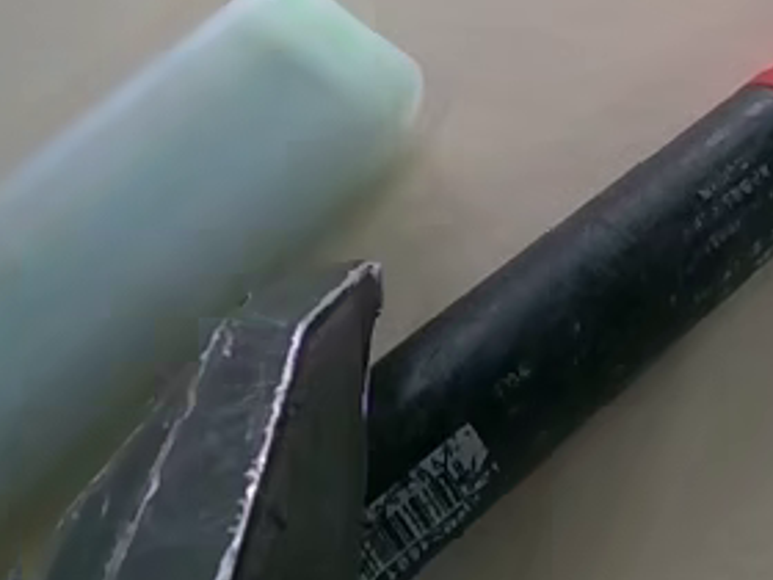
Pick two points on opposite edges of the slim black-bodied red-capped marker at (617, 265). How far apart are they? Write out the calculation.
True size ≈ 1.7 cm
Opposite edges: (574, 214), (677, 336)
Size in the image = √((677 − 574)² + (336 − 214)²) = 160 px
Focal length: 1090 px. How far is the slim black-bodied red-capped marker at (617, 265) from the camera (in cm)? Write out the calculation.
Distance from the camera = focal length × true size / size in the image = 1090 × 1.7 / 160 = 11.6 cm
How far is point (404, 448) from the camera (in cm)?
10.3
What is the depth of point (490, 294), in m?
0.112
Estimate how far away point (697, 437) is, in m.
0.119
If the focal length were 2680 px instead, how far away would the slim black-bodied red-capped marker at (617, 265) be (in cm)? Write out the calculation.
Distance from the camera = focal length × true size / size in the image = 2680 × 1.7 / 160 = 28.5 cm
